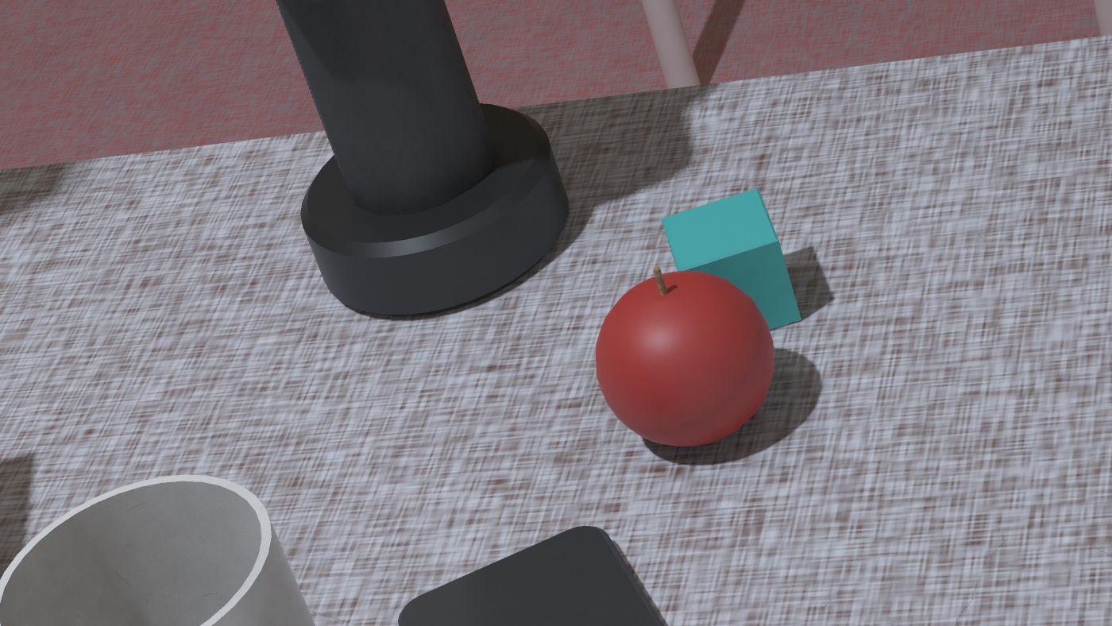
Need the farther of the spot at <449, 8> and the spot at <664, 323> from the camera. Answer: The spot at <449, 8>.
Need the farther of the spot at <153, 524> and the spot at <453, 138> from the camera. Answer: The spot at <453, 138>.
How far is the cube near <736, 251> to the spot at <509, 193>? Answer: Approximately 11.3 centimetres.
